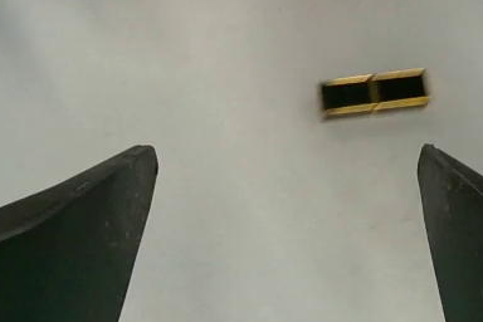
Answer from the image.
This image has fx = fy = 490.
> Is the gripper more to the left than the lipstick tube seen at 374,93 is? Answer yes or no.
yes
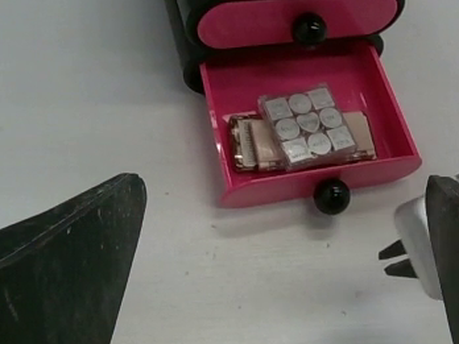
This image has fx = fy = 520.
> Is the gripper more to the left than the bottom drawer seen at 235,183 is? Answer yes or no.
no
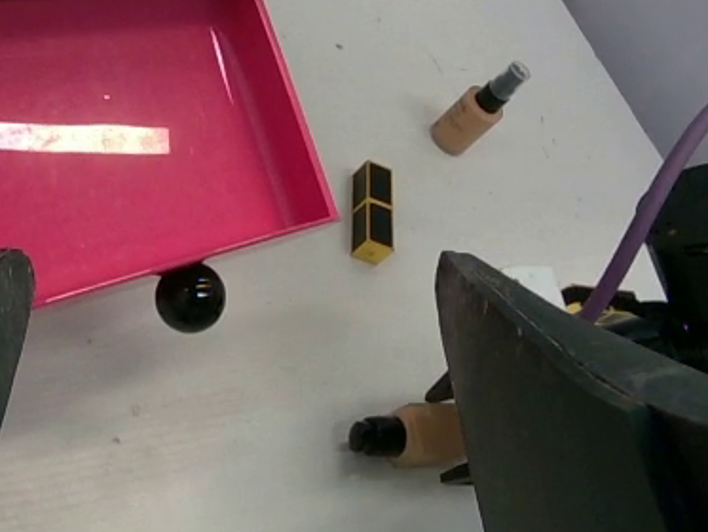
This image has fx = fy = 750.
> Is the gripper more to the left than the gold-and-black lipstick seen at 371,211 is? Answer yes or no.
yes
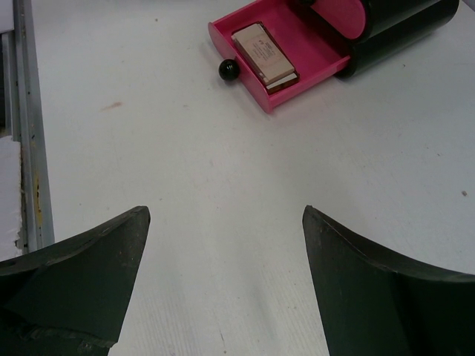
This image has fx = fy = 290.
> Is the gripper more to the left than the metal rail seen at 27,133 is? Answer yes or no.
no
